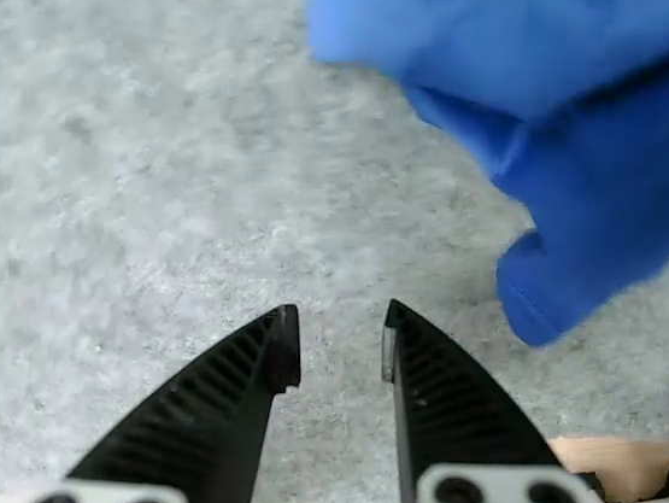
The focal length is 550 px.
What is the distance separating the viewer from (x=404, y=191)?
20.9cm

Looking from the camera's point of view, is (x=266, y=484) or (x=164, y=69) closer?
(x=164, y=69)

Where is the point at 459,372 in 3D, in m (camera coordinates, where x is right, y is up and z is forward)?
(0.023, -0.022, 0.104)

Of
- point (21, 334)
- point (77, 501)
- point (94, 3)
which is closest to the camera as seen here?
point (77, 501)

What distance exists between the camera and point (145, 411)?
0.307 ft

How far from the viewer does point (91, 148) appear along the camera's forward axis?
20.2cm

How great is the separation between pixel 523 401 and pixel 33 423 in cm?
22.3

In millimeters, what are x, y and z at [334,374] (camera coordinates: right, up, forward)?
(0, -54, 243)

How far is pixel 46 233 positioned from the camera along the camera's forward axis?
215 millimetres

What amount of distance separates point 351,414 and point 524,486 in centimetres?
18.3

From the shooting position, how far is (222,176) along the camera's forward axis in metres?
0.207

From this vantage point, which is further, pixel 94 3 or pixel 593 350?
pixel 593 350

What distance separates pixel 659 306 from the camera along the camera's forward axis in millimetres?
231

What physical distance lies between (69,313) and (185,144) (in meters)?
0.091

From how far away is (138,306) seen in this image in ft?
0.751

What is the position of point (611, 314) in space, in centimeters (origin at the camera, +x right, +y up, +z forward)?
(11.5, -2.6, 23.2)

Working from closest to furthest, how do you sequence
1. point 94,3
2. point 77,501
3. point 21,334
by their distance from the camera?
point 77,501, point 94,3, point 21,334

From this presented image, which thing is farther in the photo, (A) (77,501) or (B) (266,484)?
(B) (266,484)

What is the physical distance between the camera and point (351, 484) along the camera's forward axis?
0.881 feet

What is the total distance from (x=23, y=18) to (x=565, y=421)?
0.899 ft

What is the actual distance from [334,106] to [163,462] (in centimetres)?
14.3

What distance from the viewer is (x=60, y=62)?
0.625 feet

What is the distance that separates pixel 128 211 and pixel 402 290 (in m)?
0.113
